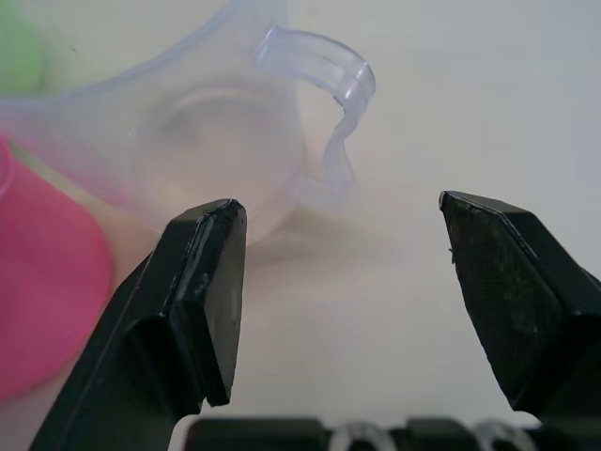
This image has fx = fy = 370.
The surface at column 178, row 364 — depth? The estimated depth of the surface at column 178, row 364 from the camera is 5.9 cm.
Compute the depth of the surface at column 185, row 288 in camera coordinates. The depth of the surface at column 185, row 288 is 5.8 cm.
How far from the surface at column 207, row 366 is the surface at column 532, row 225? In the real scene, the surface at column 532, row 225 and the surface at column 207, row 366 are separated by 6.5 cm, point to point.
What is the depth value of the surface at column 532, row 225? The picture puts the surface at column 532, row 225 at a depth of 6.9 cm.
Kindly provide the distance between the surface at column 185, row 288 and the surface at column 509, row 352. As the crow flies, the surface at column 185, row 288 to the surface at column 509, row 352 is 5.9 cm.
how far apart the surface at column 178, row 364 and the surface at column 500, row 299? Going straight from the surface at column 178, row 364 to the surface at column 500, row 299 covers 6.0 cm.
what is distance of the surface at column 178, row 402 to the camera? The depth at the surface at column 178, row 402 is 6.4 cm.
